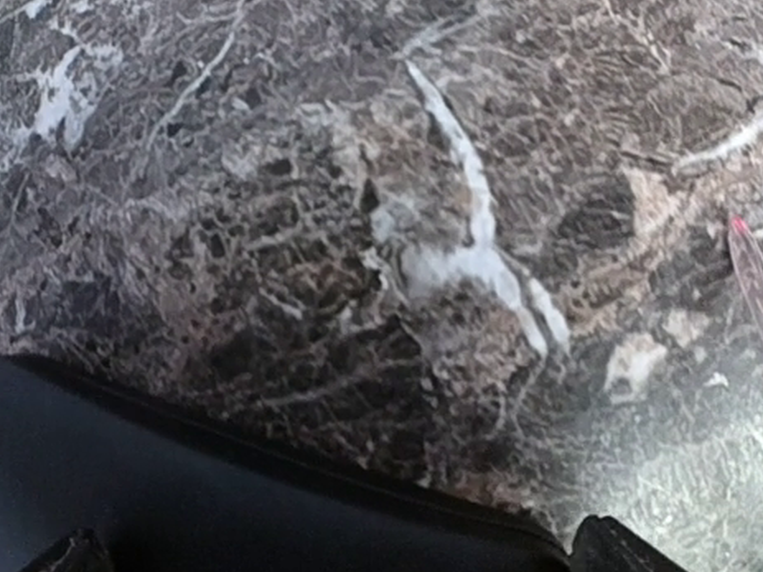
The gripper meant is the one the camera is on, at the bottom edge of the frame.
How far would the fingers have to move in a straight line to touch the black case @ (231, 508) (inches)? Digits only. 0.9
